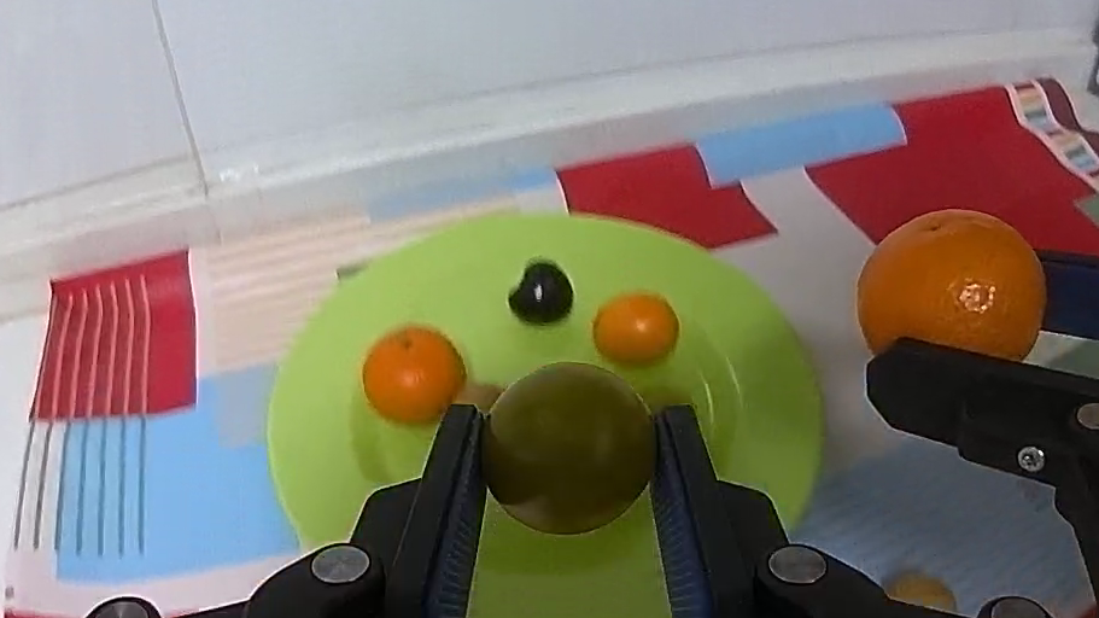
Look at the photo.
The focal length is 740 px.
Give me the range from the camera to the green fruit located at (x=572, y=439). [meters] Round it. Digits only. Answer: 0.11
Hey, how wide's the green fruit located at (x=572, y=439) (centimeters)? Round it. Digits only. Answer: 3
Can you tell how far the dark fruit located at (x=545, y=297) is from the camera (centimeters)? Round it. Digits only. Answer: 32
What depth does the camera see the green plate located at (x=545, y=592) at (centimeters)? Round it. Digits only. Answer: 22
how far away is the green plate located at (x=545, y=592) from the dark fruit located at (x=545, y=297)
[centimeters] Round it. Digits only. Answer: 13
